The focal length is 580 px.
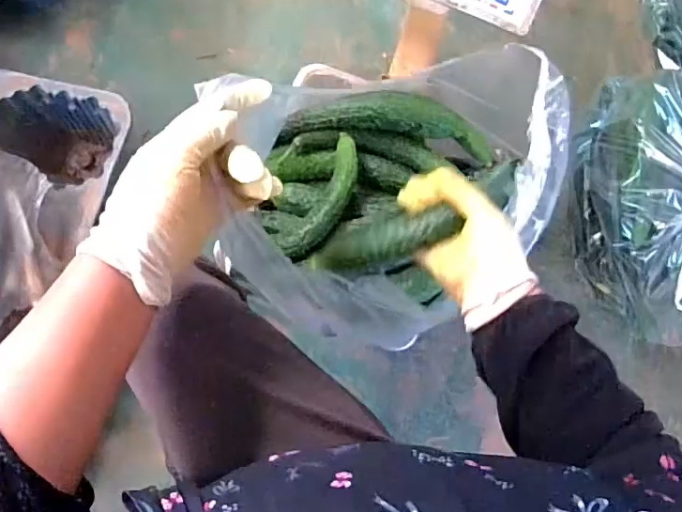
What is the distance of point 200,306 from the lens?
15.20 inches

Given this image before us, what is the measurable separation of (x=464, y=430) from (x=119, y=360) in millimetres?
659

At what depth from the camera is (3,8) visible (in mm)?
981

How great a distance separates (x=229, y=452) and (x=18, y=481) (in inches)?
7.17

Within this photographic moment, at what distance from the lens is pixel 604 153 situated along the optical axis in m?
0.695

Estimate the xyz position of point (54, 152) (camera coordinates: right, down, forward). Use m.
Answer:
(-0.472, -0.176, 0.861)

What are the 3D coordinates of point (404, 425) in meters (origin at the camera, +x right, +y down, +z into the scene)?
(0.099, 0.253, 0.839)

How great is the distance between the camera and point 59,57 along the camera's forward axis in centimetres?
95.5

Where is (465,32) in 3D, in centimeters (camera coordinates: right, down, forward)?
(22.7, -38.8, 93.8)

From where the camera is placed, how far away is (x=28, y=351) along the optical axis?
0.260 metres

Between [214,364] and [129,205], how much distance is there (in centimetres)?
13.0

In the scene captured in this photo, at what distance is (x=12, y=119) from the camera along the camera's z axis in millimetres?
800

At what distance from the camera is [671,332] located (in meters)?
0.669

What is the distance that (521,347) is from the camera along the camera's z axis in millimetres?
415

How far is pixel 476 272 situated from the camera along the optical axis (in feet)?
1.504

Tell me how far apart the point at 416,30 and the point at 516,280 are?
50.9cm
